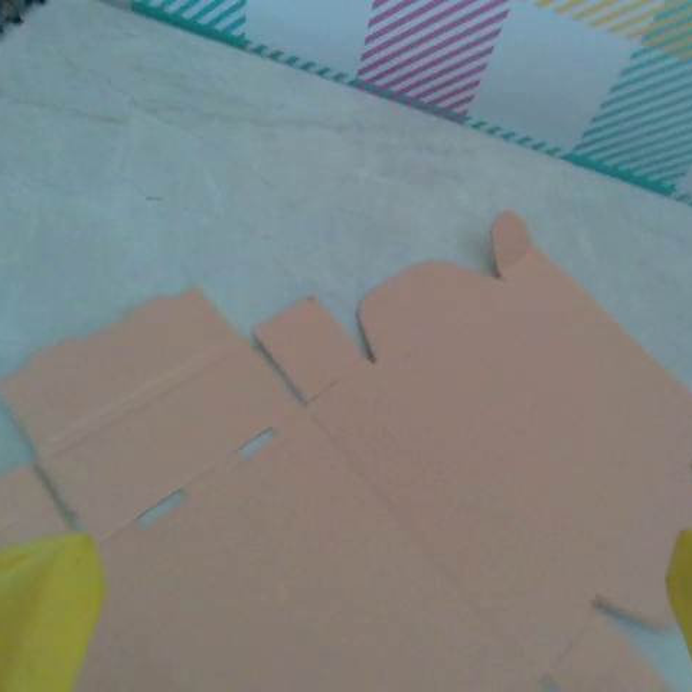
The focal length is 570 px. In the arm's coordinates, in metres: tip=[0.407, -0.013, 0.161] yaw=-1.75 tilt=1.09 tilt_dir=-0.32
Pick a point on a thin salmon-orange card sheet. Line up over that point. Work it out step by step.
Thin salmon-orange card sheet: at (472, 489)
Spot straight below the gripper: (286, 666)
Error right in the picture ≈ 0.078 m
Error up in the picture ≈ 0.073 m
Picture right, in the arm's axes = (cos(yaw), sin(yaw)) = (cos(-1.75), sin(-1.75)) = (-0.178, -0.984)
Picture up, in the arm's axes = (-sin(yaw), cos(yaw)) = (0.984, -0.178)
Move = error right × picture right + error up × picture up = 0.078 × (-0.178, -0.984) + 0.073 × (0.984, -0.178) = (0.058, -0.090) m
New position = tip + move = (0.407, -0.013) + (0.058, -0.090) = (0.465, -0.103) m
Length of the move = √(0.058² + (-0.090)²) = 0.107 m
Lined up before moving (within 0.02 m)? 0.107 ≥ 0.02, so no
